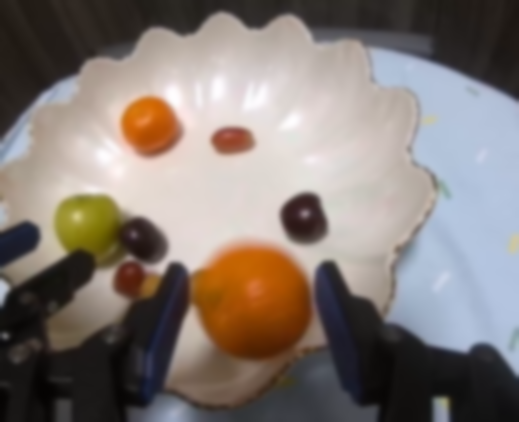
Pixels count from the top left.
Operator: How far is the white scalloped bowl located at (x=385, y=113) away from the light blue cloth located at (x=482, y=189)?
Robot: Estimated: 97 mm.
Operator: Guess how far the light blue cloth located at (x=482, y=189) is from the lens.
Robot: It's about 198 mm away.
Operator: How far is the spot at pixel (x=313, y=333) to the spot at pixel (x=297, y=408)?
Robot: The distance is about 59 mm.
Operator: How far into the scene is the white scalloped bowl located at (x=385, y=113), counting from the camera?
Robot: Maybe 182 mm.
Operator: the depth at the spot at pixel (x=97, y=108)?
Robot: Close to 248 mm.
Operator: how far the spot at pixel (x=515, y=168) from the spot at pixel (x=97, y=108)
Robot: It's about 344 mm.
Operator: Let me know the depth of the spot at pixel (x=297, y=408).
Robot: About 156 mm.
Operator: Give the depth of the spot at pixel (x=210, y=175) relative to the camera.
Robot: Approximately 239 mm.
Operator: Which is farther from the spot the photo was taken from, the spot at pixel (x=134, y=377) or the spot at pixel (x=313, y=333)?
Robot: The spot at pixel (x=313, y=333), I'd say.
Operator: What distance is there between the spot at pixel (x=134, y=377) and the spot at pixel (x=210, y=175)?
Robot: ~185 mm
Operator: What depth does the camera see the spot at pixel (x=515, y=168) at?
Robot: That's 196 mm.
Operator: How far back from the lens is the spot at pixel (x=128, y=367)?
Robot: Roughly 69 mm.
